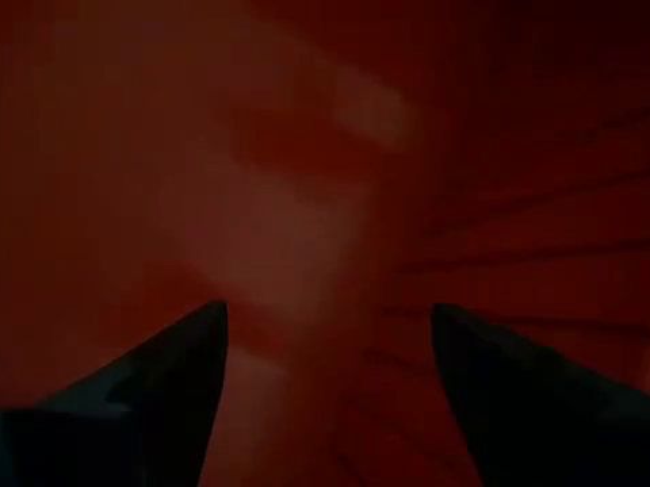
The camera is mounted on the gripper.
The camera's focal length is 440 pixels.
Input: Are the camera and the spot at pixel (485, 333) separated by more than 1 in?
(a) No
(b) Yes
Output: b
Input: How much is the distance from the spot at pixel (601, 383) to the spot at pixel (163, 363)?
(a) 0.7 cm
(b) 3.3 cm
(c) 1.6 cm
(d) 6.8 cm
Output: d
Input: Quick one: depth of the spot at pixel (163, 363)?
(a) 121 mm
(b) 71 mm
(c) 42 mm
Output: b
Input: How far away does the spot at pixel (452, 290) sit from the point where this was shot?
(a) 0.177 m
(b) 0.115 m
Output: a
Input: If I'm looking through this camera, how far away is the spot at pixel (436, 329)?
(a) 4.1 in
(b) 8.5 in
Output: a
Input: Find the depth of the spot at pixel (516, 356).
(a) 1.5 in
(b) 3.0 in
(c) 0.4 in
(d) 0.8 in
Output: b
